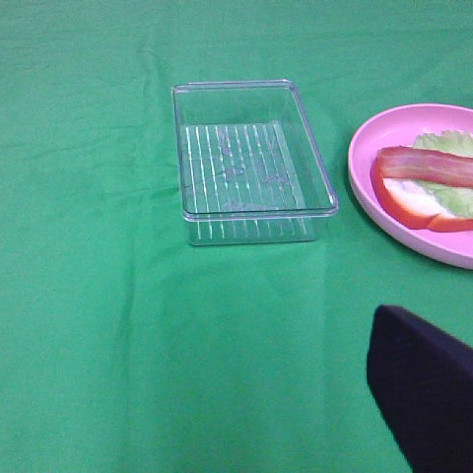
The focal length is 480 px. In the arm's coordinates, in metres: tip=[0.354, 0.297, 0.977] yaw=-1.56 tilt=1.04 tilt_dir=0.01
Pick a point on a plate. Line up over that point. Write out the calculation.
Plate: at (470, 250)
Spot straight below the gripper: below the picture
Gap right in the picture ≈ 0.267 m
Gap up in the picture ≈ 0.196 m
Picture right, in the arm's axes = (cos(yaw), sin(yaw)) = (cos(-1.56), sin(-1.56)) = (0.011, -1.000)
Picture up, in the arm's axes = (-sin(yaw), cos(yaw)) = (1.000, 0.011)
Move = gap right · picture right + gap up · picture up = 0.267 · (0.011, -1.000) + 0.196 · (1.000, 0.011) = (0.199, -0.265) m
Target = tip + move = (0.354, 0.297) + (0.199, -0.265) = (0.553, 0.032) m
Distance to move = √(0.199² + (-0.265)²) = 0.331 m
Lined up already (within 0.02 m)? 0.331 ≥ 0.02, so no
